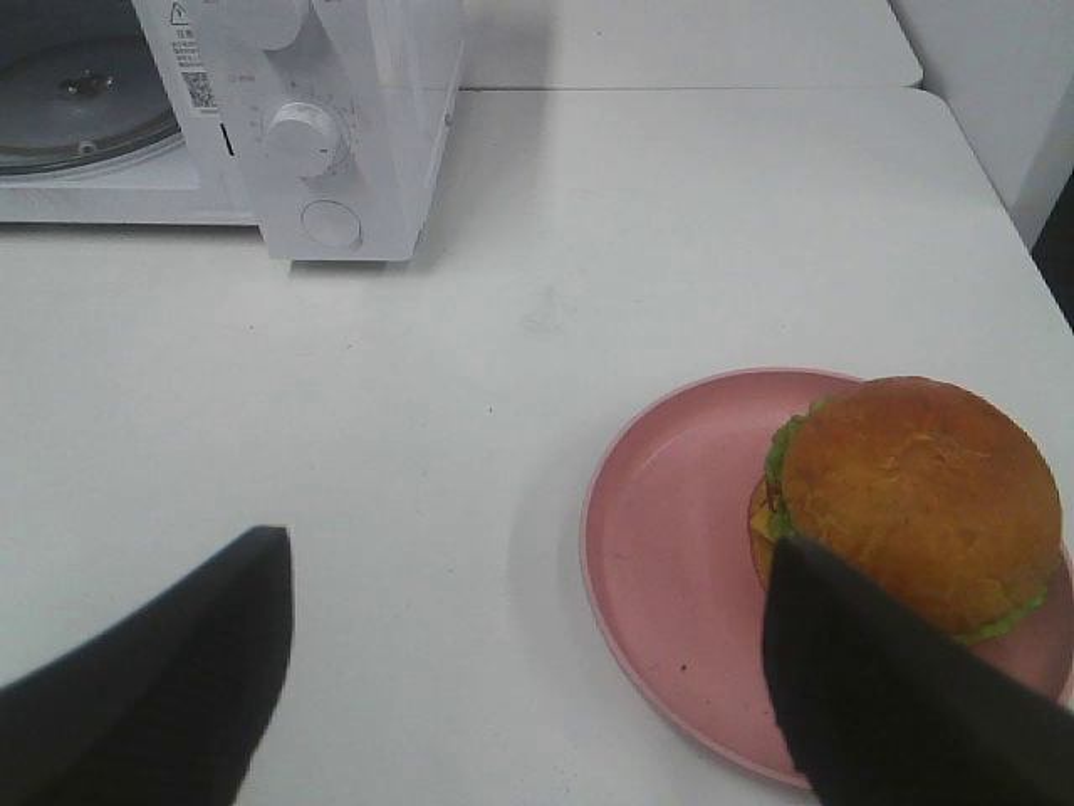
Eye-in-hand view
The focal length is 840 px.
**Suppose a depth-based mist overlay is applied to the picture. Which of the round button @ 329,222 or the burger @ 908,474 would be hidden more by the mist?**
The round button.

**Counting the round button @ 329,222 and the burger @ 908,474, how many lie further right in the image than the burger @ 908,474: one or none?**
None.

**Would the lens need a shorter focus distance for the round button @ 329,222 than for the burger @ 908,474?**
No.

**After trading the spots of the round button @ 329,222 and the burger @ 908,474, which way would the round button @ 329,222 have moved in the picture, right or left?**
Right.

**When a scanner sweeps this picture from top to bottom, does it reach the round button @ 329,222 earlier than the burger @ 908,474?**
Yes.

